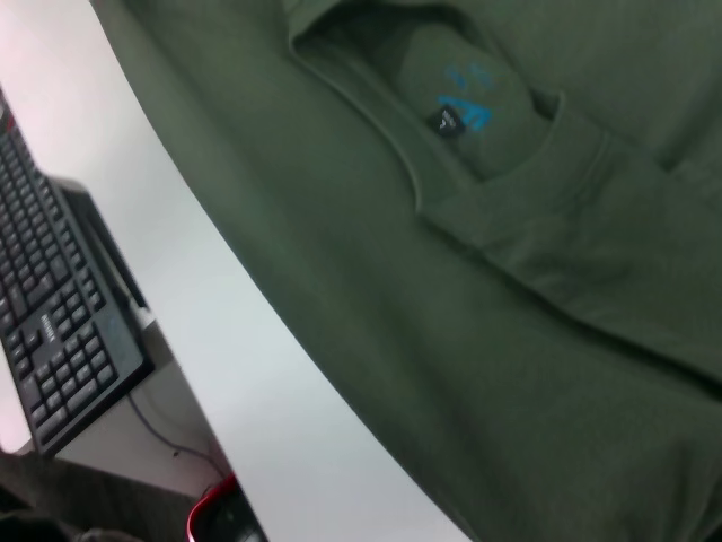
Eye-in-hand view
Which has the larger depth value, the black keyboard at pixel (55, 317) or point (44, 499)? point (44, 499)
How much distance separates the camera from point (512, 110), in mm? 312mm
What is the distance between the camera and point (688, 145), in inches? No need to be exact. 11in
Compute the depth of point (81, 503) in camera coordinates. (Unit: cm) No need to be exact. 121cm
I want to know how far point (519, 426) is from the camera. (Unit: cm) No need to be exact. 26cm
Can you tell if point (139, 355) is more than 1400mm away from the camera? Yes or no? no
